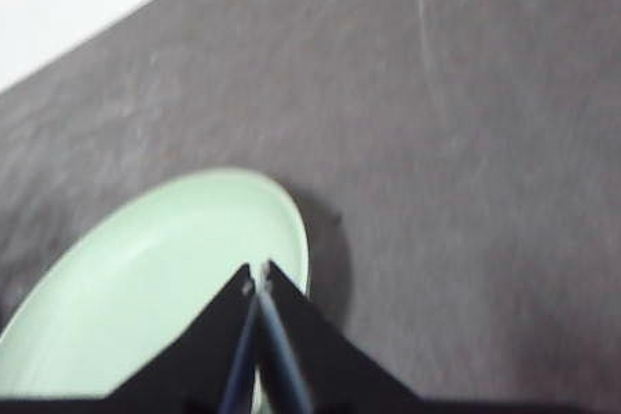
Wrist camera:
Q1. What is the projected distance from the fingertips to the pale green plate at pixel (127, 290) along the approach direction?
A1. about 189 mm

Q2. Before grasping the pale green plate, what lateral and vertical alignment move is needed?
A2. left: 75 mm, then down: 127 mm

